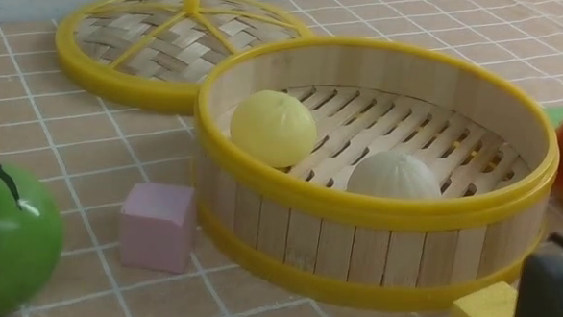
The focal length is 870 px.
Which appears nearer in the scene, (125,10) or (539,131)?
(539,131)

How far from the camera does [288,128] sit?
0.526m

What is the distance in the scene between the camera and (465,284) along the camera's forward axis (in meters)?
0.472

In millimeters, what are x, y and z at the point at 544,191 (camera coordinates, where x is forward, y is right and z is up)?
(494, 146, -18)

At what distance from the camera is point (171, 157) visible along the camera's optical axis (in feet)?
1.951

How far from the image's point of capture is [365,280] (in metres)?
0.470

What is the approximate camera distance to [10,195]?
412 millimetres

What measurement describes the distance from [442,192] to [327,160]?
0.242ft

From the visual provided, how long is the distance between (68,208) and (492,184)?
259 millimetres

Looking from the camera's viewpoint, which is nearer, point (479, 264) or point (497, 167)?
point (479, 264)

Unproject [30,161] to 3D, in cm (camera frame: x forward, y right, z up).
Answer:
(56.8, -16.6, -0.2)

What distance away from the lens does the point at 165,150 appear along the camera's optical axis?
1.973 feet

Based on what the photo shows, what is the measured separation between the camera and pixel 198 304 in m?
0.468

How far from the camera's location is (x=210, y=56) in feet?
2.251

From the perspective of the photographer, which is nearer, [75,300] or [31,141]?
[75,300]

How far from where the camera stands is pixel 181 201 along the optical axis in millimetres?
483

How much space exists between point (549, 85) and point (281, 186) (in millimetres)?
393

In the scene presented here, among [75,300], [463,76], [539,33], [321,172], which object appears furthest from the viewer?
[539,33]

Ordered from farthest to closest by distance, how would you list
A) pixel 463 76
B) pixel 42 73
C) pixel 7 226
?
pixel 42 73 → pixel 463 76 → pixel 7 226

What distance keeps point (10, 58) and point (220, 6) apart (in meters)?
0.190

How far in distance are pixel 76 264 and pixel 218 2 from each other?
36.6cm

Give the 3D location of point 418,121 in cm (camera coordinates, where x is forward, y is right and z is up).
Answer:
(61.3, 9.6, 2.6)

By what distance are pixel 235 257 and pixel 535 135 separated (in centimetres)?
20.1
